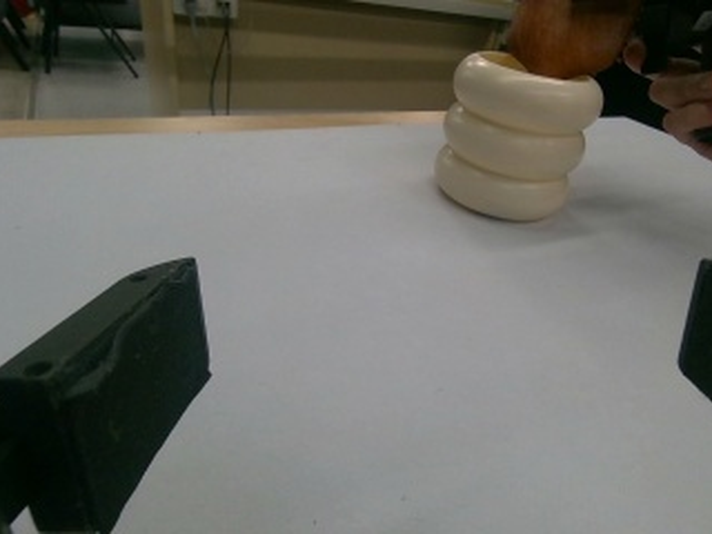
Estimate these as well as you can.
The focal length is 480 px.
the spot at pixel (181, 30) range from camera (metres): 1.40
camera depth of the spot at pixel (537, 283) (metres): 0.28
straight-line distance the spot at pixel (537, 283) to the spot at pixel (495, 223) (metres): 0.07
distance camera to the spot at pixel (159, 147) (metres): 0.38
